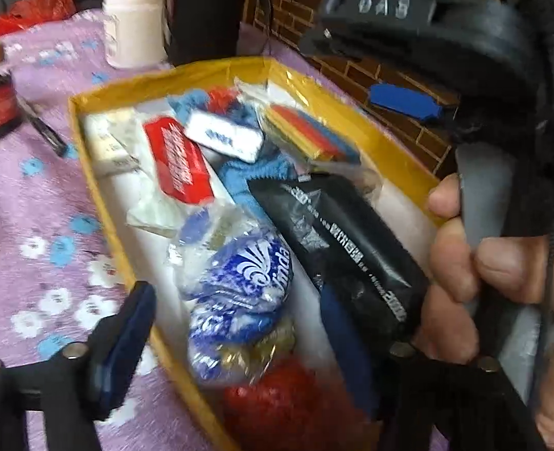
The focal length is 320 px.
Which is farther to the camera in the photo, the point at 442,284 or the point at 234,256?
the point at 234,256

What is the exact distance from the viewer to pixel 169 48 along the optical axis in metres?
0.329

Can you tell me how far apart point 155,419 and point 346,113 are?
29.3 cm

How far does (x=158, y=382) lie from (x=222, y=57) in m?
0.358

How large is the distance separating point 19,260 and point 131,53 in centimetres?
28.2

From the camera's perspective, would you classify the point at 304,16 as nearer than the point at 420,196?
No

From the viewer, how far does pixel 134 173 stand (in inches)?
8.41

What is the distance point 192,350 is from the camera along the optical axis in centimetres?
11.6

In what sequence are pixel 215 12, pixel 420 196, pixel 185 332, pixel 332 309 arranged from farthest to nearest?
pixel 215 12
pixel 420 196
pixel 185 332
pixel 332 309

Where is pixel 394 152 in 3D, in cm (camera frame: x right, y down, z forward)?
(10.8, -6.4, 26.7)

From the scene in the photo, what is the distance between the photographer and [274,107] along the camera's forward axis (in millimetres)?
242

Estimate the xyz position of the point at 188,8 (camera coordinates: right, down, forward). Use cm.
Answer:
(-9.5, -24.8, 28.9)

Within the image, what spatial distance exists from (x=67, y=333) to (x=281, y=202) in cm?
14.7

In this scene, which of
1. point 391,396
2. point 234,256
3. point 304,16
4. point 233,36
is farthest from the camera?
point 304,16

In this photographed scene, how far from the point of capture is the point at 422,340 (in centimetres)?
11.7

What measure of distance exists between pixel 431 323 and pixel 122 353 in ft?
0.357

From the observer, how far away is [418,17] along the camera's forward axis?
0.266 feet

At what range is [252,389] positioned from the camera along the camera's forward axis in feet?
0.401

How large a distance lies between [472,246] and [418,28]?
3.11 inches

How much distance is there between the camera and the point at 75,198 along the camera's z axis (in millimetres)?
194

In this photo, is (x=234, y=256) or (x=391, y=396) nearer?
(x=391, y=396)

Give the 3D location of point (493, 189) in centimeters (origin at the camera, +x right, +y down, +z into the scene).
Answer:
(8.3, -1.2, 9.8)

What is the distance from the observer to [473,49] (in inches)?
2.74
